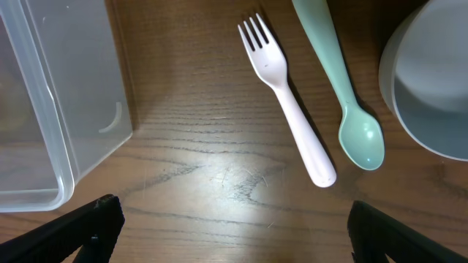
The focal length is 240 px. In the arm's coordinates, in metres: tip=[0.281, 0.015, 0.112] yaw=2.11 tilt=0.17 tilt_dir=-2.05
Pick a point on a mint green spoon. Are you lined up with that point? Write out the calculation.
Mint green spoon: at (360, 134)
Spot straight below the gripper: (245, 130)
Offset right in the image ≈ 0.096 m
Offset up in the image ≈ 0.003 m
Image right, in the arm's axes = (cos(yaw), sin(yaw)) = (cos(2.11), sin(2.11)) = (-0.513, 0.858)
Image up, in the arm's axes = (-sin(yaw), cos(yaw)) = (-0.858, -0.513)
Move = offset right × image right + offset up × image up = 0.096 × (-0.513, 0.858) + 0.003 × (-0.858, -0.513) = (-0.052, 0.081) m
Goal = tip + move = (0.281, 0.015) + (-0.052, 0.081) = (0.229, 0.096) m
Length of the move = √((-0.052)² + 0.081²) = 0.096 m
Lined up (within 0.02 m)? 0.096 ≥ 0.02, so no
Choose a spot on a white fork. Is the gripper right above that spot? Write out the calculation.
White fork: at (265, 55)
Spot straight below the gripper: (245, 130)
Offset right in the image ≈ 0.016 m
Offset up in the image ≈ 0.065 m
Image right, in the arm's axes = (cos(yaw), sin(yaw)) = (cos(2.11), sin(2.11)) = (-0.513, 0.858)
Image up, in the arm's axes = (-sin(yaw), cos(yaw)) = (-0.858, -0.513)
Move = offset right × image right + offset up × image up = 0.016 × (-0.513, 0.858) + 0.065 × (-0.858, -0.513) = (-0.064, -0.020) m
Goal = tip + move = (0.281, 0.015) + (-0.064, -0.020) = (0.217, -0.005) m
Length of the move = √((-0.064)² + (-0.020)²) = 0.067 m
Lined up (within 0.02 m)? 0.067 ≥ 0.02, so no
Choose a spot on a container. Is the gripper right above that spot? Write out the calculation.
Container: at (69, 36)
Spot straight below the gripper: (245, 130)
Offset right in the image ≈ -0.126 m
Offset up in the image ≈ 0.078 m
Image right, in the arm's axes = (cos(yaw), sin(yaw)) = (cos(2.11), sin(2.11)) = (-0.513, 0.858)
Image up, in the arm's axes = (-sin(yaw), cos(yaw)) = (-0.858, -0.513)
Move = offset right × image right + offset up × image up = -0.126 × (-0.513, 0.858) + 0.078 × (-0.858, -0.513) = (-0.002, -0.148) m
Goal = tip + move = (0.281, 0.015) + (-0.002, -0.148) = (0.279, -0.133) m
Length of the move = √((-0.002)² + (-0.148)²) = 0.148 m
Lined up (within 0.02 m)? 0.148 ≥ 0.02, so no
